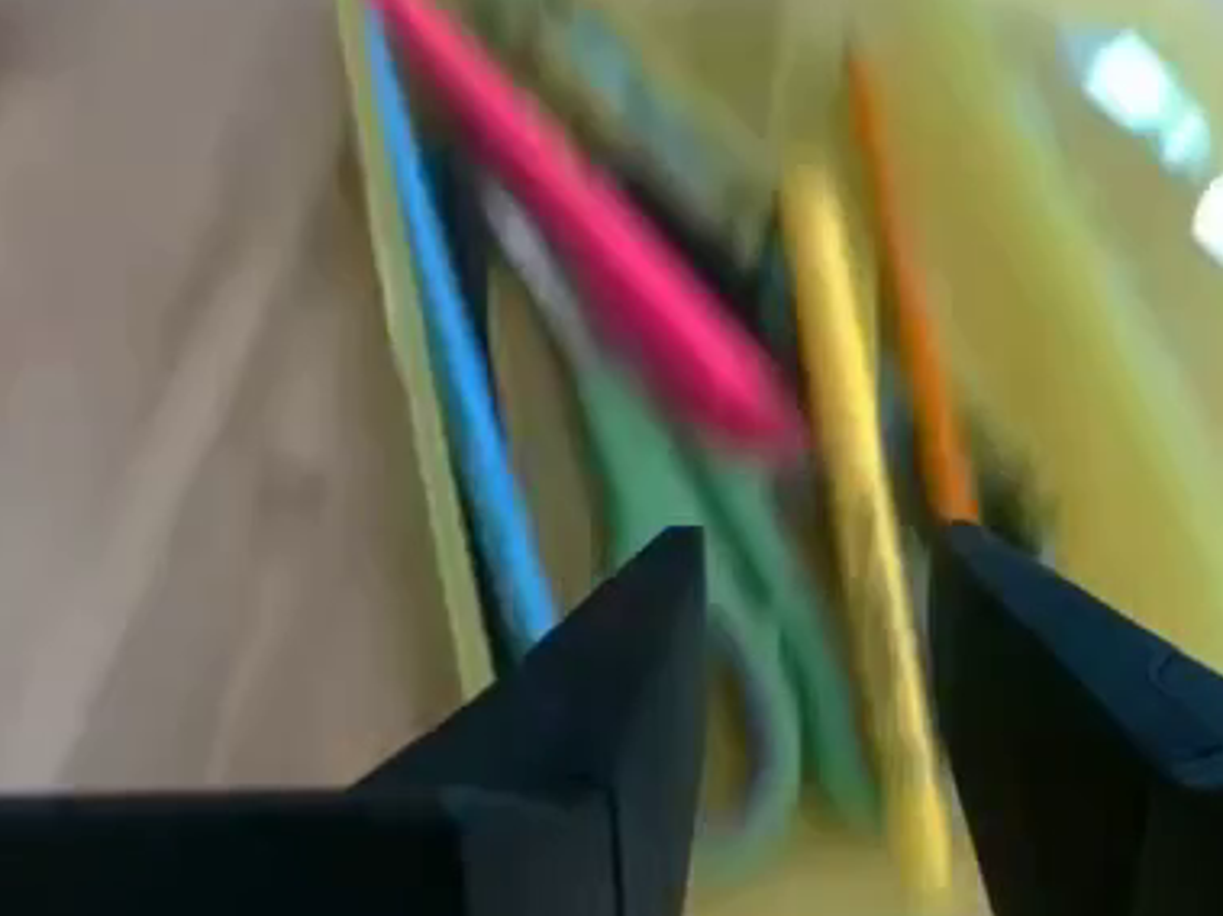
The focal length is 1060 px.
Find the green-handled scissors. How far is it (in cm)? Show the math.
Pixel: (676, 482)
Opposite edges: (612, 531), (765, 480)
Span in the image = √((765 - 612)² + (531 - 480)²) = 161 px
Physical span ≈ 3.1 cm
Depth = focal length × physical span / span in the image = 1060 × 3.1 / 161 = 20.4 cm
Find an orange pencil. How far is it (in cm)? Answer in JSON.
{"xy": [940, 446], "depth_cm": 20.7}
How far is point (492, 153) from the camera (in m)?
0.209
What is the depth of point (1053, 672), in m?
0.072
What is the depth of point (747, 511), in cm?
19.6
